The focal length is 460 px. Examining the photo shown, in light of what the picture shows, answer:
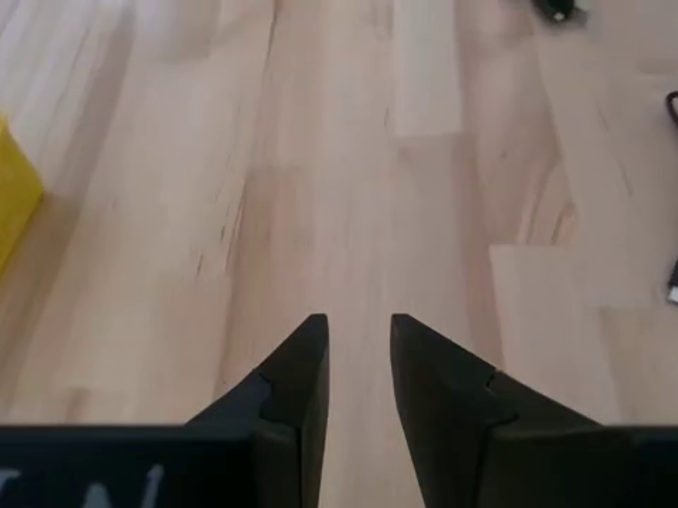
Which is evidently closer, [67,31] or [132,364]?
[132,364]

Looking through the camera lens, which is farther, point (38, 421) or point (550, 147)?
point (550, 147)

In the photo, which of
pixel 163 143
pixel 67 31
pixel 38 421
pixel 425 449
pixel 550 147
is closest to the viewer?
pixel 425 449

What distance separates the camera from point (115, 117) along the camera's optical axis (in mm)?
325

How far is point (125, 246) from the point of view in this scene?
272 mm

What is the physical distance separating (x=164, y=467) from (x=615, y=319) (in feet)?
0.77

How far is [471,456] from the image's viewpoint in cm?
6.3

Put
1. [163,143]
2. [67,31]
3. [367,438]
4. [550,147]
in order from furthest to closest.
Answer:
[67,31]
[163,143]
[550,147]
[367,438]

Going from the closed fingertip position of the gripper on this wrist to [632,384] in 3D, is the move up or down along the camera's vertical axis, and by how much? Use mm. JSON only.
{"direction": "down", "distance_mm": 38}

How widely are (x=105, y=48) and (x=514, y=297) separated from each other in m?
0.36

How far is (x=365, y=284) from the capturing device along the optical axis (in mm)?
242

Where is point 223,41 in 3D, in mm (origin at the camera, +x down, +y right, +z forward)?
(-163, -89, 348)

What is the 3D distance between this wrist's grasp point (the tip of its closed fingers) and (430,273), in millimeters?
138

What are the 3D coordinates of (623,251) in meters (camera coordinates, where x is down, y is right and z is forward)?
(-0.001, 0.143, 0.234)

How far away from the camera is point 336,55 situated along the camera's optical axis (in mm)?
325

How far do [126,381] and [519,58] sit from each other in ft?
1.01

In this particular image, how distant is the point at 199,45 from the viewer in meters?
0.35

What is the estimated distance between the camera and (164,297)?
0.827 ft

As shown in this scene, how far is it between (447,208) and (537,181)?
53 mm

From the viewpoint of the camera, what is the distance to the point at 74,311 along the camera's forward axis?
255mm

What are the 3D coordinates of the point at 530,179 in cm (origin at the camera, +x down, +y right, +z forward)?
(-4.1, 10.6, 25.9)

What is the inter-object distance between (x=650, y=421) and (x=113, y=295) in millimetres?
273

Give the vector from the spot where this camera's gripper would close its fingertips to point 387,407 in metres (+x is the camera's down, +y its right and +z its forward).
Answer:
(0.051, 0.017, 0.102)

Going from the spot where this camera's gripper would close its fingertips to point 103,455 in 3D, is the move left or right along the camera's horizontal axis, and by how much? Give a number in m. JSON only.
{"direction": "left", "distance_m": 0.023}

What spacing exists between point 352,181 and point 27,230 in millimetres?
212

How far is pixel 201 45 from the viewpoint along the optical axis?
0.35 metres

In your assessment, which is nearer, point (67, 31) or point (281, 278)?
point (281, 278)
